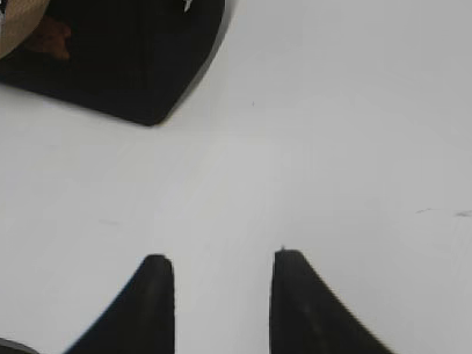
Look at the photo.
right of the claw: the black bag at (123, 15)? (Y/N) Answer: N
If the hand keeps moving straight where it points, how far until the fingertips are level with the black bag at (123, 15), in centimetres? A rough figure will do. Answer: 26
